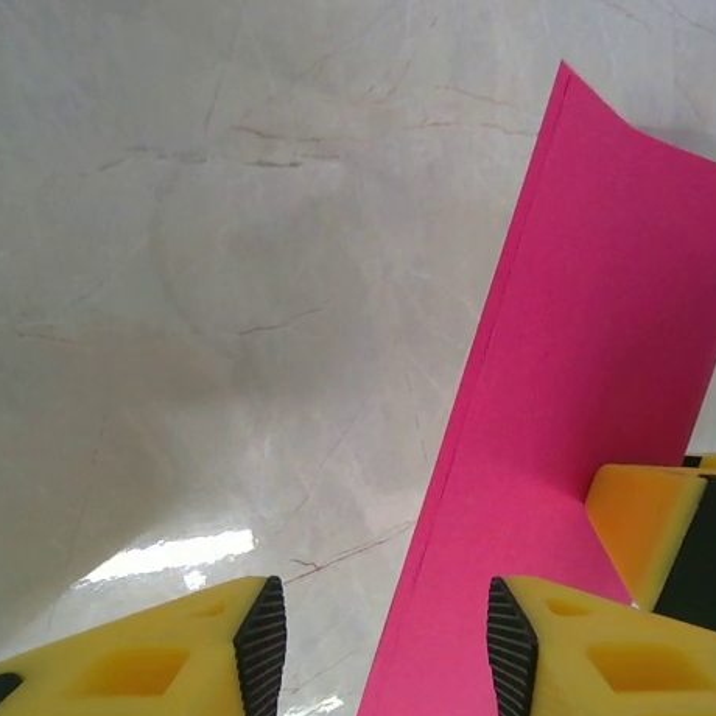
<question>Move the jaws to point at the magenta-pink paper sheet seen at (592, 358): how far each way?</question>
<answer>Right by 2.3 inches; up by 0.0 inches</answer>
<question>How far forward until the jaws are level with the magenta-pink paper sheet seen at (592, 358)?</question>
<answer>3.5 inches</answer>
